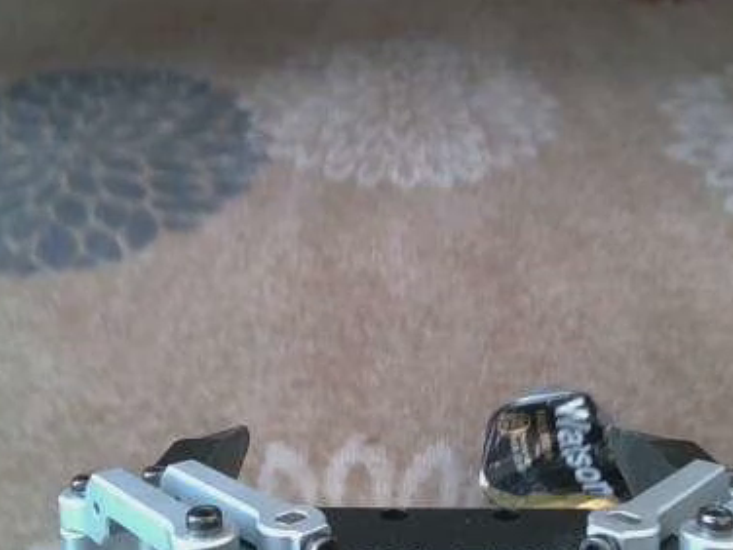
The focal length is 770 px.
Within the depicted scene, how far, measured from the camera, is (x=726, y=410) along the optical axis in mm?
486

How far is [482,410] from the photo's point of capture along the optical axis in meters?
0.488

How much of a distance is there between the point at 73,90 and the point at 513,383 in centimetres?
59.5

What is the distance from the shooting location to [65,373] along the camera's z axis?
20.23 inches

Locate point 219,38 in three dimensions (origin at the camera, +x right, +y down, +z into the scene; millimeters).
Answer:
(-181, -293, 946)

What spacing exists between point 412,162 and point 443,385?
279 millimetres

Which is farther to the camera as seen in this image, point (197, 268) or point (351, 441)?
point (197, 268)

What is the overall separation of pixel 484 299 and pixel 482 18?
0.560 m

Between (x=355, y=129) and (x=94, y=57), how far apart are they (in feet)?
1.150

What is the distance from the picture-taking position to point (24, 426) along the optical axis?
0.480 m

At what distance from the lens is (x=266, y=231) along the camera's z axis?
0.637m

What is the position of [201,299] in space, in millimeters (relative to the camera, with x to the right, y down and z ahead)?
(-122, 18, 571)

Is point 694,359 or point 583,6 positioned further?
point 583,6

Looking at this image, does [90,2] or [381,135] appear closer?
[381,135]

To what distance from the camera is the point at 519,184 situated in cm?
69.0

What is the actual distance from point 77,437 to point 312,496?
0.500 ft

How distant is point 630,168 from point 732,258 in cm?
14.3

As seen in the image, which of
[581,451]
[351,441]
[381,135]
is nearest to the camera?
[581,451]

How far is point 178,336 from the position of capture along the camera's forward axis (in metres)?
0.542

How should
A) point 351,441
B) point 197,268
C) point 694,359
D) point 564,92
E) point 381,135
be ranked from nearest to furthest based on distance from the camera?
1. point 351,441
2. point 694,359
3. point 197,268
4. point 381,135
5. point 564,92

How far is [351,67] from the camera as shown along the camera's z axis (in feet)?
2.894

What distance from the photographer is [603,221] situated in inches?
25.46

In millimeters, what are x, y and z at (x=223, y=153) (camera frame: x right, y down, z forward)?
(-136, -116, 732)
